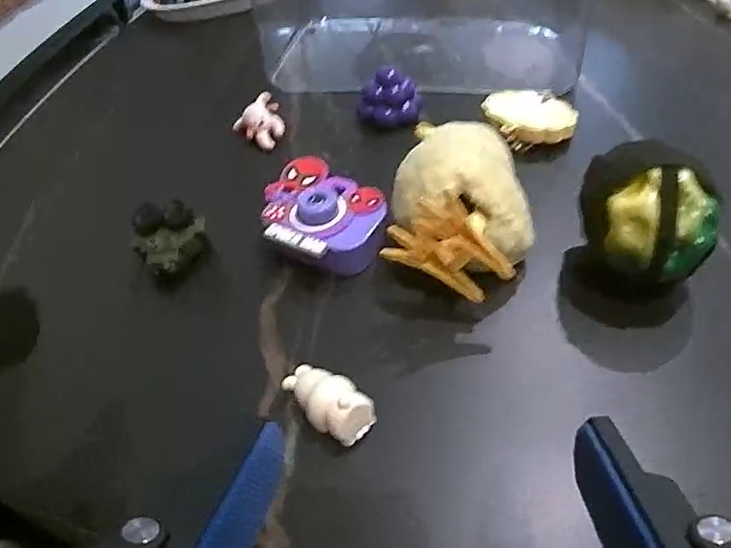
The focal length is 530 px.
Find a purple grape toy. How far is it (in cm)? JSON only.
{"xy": [388, 101], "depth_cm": 30.2}
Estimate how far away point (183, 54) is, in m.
0.410
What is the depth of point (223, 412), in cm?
19.0
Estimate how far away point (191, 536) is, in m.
0.070
